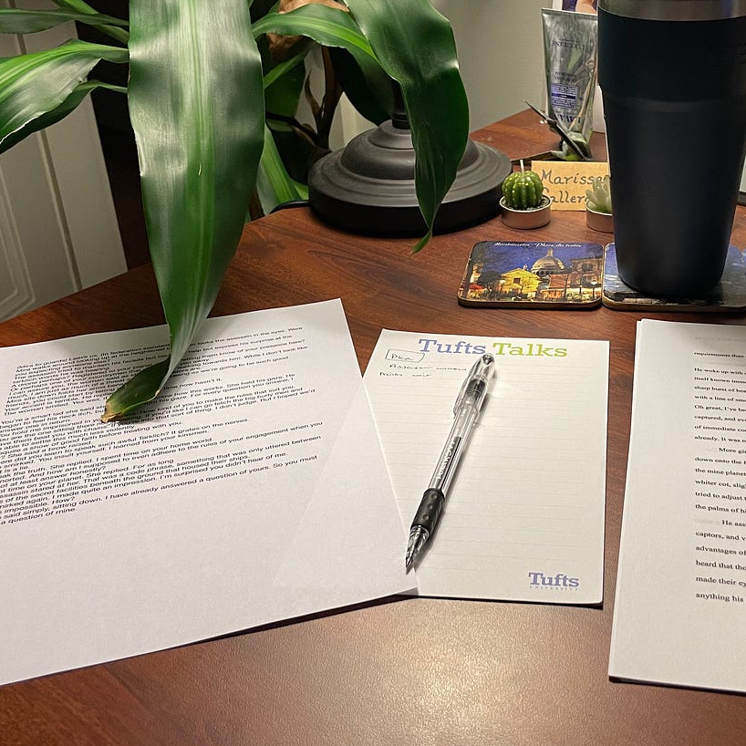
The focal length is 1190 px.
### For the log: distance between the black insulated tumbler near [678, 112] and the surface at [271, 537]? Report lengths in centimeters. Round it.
32

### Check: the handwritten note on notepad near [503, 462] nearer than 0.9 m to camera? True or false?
True.

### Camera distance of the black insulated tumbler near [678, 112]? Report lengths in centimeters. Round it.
67

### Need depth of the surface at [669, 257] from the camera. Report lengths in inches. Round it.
28

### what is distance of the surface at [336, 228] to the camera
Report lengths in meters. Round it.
0.84

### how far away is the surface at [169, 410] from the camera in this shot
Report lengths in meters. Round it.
0.64

